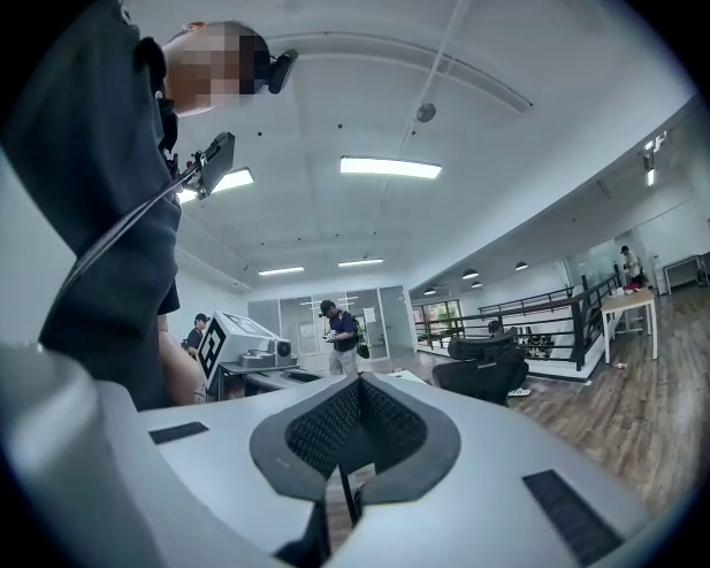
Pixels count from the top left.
- Who is nearer to the camera, the surface at (298, 288) or the surface at (450, 156)?
- The surface at (450, 156)
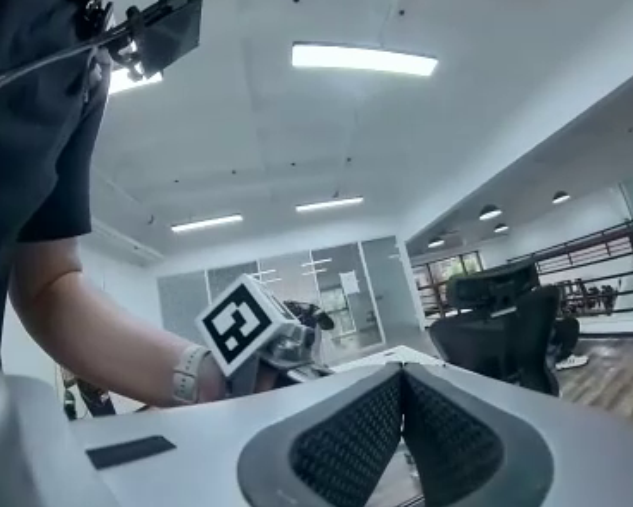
- Who is nearer to the camera, the surface at (456, 335) or the surface at (188, 315)?
- The surface at (456, 335)
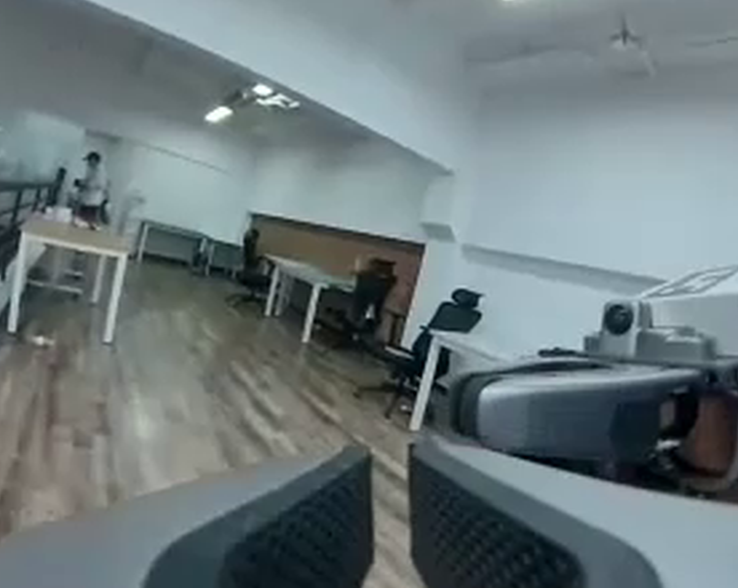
- Who is nearer to the camera, the surface at (164, 172) or the surface at (247, 383)?
- The surface at (247, 383)
